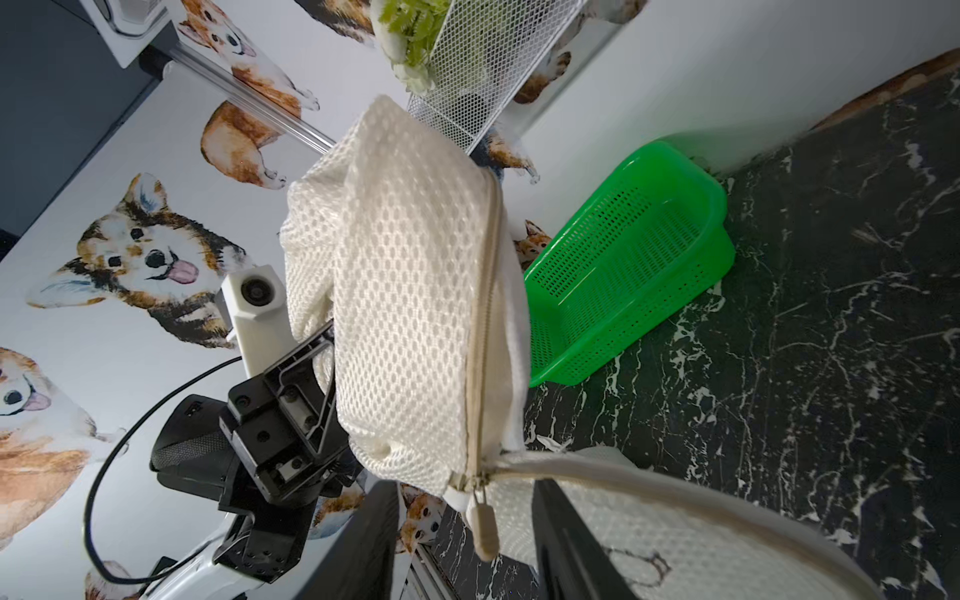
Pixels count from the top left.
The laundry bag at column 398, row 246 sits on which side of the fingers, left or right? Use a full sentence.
To line up with the laundry bag at column 398, row 246, the gripper must shift left.
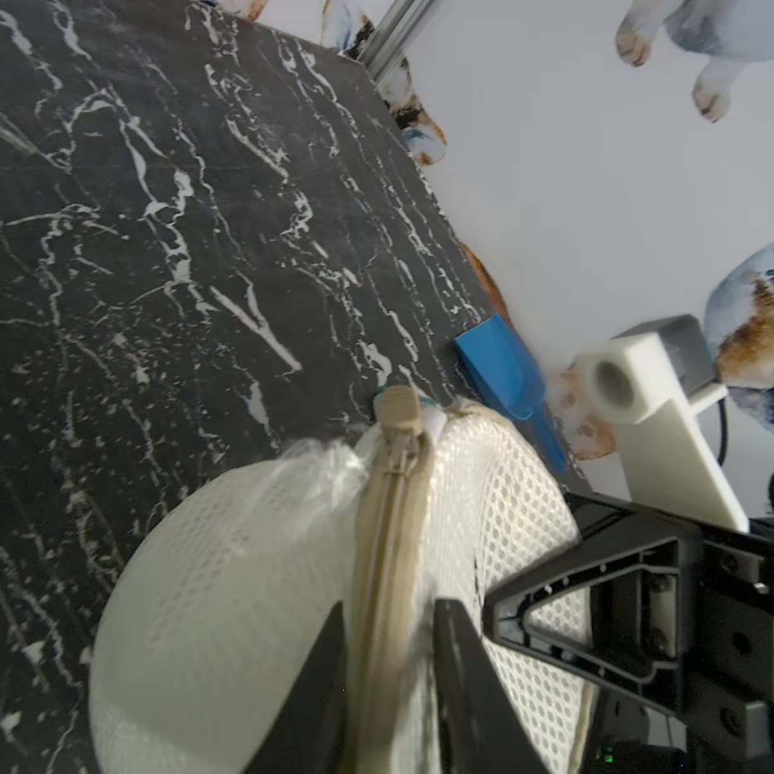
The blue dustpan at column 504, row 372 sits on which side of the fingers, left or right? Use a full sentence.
To line up with the blue dustpan at column 504, row 372, the gripper must shift right.
